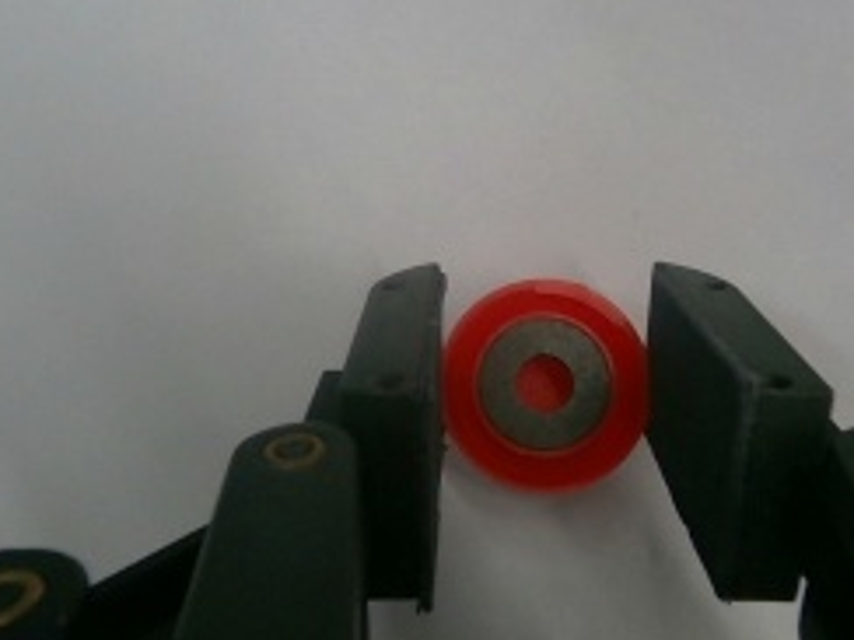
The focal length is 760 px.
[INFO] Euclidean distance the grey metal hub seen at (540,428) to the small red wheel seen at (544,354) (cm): 1
